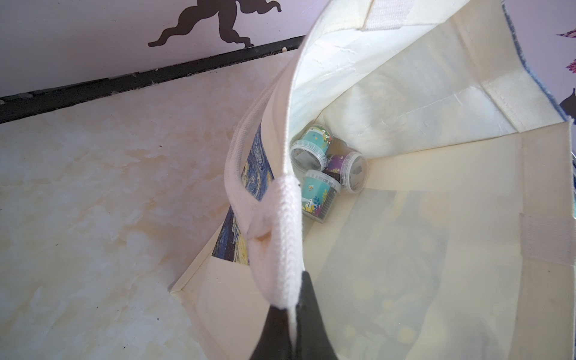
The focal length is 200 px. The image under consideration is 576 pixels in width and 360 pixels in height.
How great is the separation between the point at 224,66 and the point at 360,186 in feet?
1.10

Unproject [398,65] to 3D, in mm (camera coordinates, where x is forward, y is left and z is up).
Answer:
(227, -123, 114)

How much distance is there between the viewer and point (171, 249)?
0.28m

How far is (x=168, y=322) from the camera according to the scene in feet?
0.85

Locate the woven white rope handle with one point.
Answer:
[280,218]

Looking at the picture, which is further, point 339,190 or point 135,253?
point 339,190

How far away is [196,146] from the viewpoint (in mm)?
324

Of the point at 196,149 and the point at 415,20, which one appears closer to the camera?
the point at 415,20

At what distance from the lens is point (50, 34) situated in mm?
236

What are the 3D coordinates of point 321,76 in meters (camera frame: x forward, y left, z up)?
(0.190, -0.030, 0.085)

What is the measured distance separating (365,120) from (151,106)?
0.34 m

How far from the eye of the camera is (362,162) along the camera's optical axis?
36.4 centimetres

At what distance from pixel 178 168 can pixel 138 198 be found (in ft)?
0.20

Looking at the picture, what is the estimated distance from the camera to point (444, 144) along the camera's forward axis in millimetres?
283

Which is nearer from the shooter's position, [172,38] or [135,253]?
[135,253]

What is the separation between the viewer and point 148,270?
26.3 centimetres

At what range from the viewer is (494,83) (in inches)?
7.73

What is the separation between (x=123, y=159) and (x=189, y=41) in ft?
0.70
